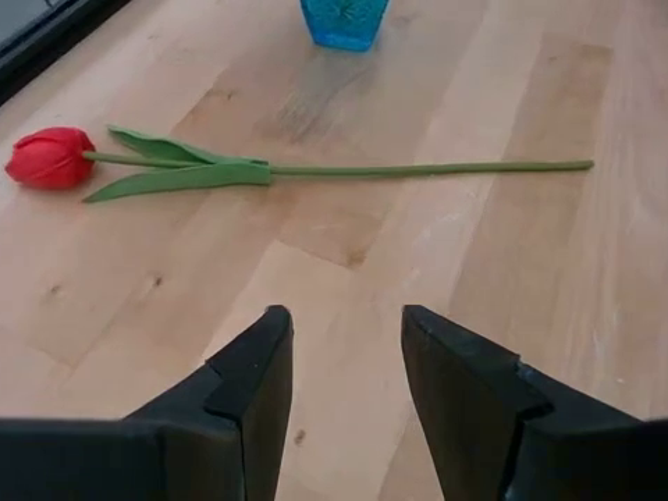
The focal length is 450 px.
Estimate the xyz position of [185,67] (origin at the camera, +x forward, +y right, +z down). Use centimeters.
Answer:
(30.5, -10.2, -12.6)

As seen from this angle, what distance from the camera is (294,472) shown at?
17.8cm

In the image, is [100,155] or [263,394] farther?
[100,155]

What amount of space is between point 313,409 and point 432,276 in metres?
0.088

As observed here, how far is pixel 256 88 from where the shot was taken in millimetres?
296

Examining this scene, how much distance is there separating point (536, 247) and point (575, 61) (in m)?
0.167

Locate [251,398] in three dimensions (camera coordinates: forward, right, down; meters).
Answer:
(0.064, -0.012, 0.021)

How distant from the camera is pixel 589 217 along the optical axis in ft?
0.830

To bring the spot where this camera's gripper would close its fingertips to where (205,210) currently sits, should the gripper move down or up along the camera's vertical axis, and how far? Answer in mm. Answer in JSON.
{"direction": "up", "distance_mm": 42}

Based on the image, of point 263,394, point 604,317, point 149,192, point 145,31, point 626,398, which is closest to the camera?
point 263,394

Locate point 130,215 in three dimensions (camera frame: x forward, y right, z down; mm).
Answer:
(238, -111, -19)

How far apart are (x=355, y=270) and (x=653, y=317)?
0.144m

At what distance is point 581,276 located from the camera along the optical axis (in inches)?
9.19

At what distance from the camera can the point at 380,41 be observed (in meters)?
0.328

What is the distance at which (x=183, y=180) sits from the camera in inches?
9.67

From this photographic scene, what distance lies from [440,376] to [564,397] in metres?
0.023

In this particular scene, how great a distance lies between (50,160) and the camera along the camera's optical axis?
22.9 centimetres

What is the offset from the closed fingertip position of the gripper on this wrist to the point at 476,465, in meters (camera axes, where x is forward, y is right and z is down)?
(-0.039, 0.019, 0.013)

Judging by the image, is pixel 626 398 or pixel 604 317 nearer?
pixel 626 398

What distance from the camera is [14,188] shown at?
0.244 m

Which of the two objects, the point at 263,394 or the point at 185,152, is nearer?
the point at 263,394

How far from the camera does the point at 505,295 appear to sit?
0.225m

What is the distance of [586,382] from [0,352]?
0.265 m

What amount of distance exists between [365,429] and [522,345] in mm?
83

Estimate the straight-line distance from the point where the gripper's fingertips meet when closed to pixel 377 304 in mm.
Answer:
111

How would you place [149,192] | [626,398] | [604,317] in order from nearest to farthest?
[626,398] → [604,317] → [149,192]

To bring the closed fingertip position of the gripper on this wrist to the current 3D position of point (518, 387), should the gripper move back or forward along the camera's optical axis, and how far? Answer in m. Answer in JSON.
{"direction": "back", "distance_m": 0.043}
